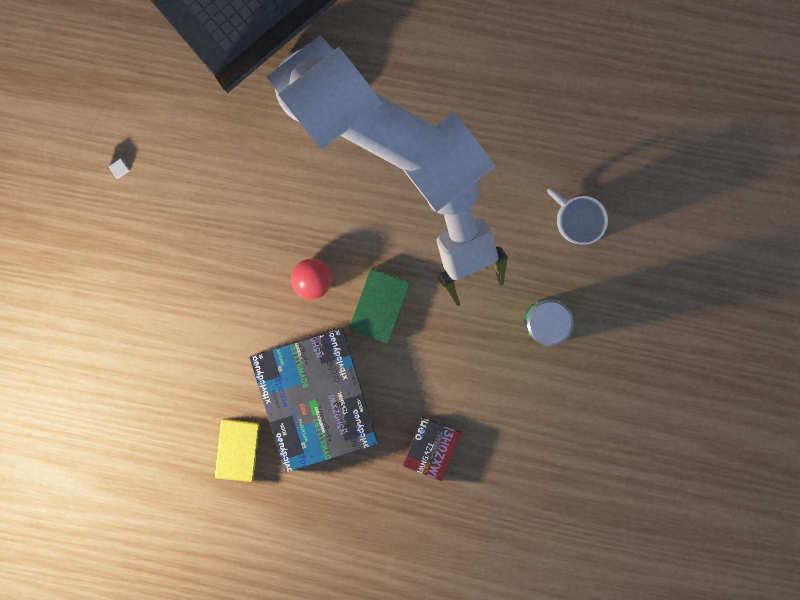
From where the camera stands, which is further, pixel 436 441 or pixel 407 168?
pixel 436 441

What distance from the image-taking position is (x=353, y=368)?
475.8 cm

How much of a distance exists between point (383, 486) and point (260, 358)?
0.295m

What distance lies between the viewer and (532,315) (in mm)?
4699

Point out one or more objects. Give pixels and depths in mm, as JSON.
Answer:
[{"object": "box", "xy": [431, 448], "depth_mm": 4785}, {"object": "can", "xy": [549, 322], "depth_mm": 4699}]

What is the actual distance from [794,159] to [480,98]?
1.713 feet

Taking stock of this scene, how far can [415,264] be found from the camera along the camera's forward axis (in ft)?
15.769

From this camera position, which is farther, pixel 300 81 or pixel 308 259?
pixel 308 259

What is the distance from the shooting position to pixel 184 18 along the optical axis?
4.784m

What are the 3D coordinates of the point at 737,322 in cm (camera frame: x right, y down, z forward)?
(55.2, 3.7, 481.0)

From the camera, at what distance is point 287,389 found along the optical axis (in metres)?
4.759

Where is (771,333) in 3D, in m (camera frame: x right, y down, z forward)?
(0.607, 0.055, 4.810)

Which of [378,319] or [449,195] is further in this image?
[378,319]

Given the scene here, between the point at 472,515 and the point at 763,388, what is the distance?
51.9 centimetres

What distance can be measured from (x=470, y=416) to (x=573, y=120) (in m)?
0.512

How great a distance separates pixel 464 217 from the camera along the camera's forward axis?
4.320m

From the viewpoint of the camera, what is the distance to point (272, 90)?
4.799 m

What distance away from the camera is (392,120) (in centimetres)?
415.5
